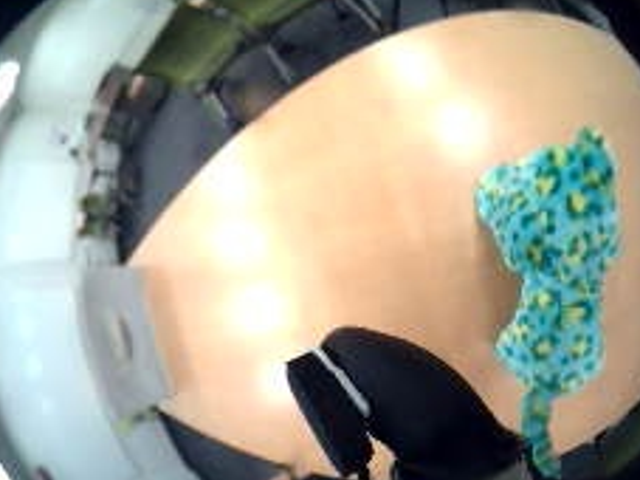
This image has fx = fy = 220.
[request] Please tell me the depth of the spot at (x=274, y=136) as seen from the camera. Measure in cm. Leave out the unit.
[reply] 24.1
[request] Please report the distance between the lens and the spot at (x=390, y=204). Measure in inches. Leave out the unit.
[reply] 7.5
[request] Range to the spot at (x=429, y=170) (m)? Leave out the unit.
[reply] 0.175
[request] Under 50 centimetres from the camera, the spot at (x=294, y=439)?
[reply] yes
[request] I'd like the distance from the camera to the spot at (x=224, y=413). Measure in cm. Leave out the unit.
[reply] 28.4
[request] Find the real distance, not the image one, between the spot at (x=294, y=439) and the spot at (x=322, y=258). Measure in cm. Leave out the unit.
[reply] 26.4
